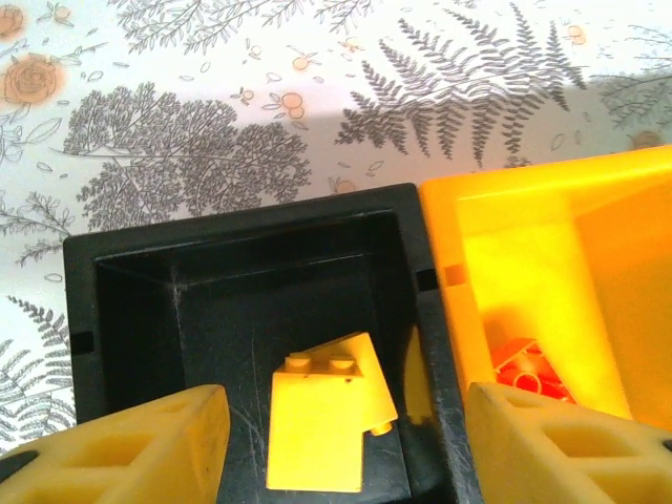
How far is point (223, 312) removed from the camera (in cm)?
20.4

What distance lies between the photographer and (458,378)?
13.4 cm

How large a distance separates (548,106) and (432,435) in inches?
8.02

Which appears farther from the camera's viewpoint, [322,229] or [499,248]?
[499,248]

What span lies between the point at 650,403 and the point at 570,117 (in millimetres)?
161

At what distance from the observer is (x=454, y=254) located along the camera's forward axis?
13.9 centimetres

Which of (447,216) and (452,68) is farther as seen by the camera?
(452,68)

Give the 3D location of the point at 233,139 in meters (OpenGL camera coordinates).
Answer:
(-0.058, 0.062, -0.224)

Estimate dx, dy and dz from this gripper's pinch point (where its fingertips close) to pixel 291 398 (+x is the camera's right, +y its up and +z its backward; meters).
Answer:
(-0.020, -0.020, -0.058)

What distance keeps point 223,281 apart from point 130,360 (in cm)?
6.7

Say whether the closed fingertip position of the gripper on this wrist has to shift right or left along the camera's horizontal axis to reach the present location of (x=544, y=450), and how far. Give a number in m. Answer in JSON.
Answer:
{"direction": "right", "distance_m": 0.029}

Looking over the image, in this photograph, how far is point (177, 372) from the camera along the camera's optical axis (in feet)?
0.624

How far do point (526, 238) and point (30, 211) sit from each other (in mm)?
262

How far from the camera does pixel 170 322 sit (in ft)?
0.636

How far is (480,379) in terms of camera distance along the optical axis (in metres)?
0.132

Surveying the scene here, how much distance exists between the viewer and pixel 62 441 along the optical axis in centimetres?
6.7

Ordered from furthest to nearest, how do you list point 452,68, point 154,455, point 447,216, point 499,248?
point 452,68
point 499,248
point 447,216
point 154,455

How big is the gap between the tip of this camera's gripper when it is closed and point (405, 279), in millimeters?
59

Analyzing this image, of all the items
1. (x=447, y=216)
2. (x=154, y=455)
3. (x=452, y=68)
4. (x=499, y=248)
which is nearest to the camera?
(x=154, y=455)

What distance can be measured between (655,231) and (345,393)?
5.97 inches

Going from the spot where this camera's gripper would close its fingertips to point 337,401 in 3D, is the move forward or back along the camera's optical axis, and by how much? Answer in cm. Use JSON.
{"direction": "forward", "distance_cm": 5.9}

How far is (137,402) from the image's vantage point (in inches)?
5.72

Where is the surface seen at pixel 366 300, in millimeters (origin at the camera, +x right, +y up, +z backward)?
(14, -25, -210)

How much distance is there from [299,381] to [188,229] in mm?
69

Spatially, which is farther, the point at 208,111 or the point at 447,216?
the point at 208,111

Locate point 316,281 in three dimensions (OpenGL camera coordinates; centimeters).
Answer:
(-1.2, -1.5, -21.1)

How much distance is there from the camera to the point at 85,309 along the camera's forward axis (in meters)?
0.127
